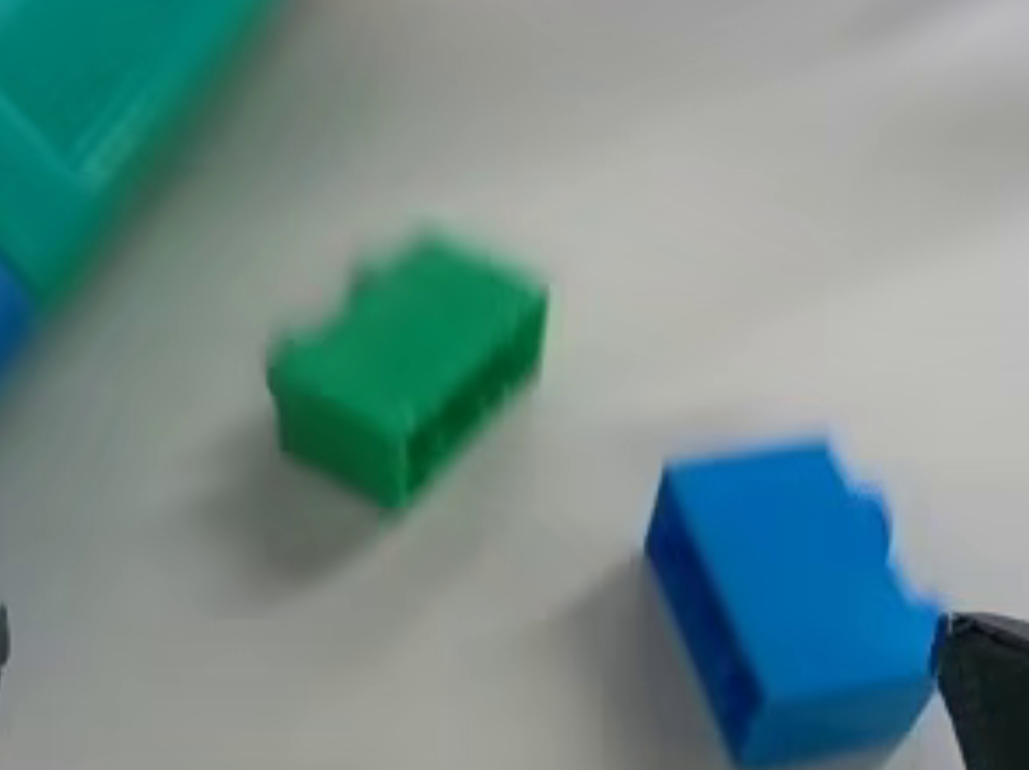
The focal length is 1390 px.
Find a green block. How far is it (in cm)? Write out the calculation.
Pixel: (428, 351)
Endpoints: (305, 465), (501, 264)
Apparent size = sqrt((501 - 305)^2 + (465 - 264)^2) = 281 px
True size: about 3.6 cm
Distance = focal length * true size / apparent size = 1390 * 3.6 / 281 = 17.8 cm
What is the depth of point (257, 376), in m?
0.192
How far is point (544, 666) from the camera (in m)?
0.162
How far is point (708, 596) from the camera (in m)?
0.151
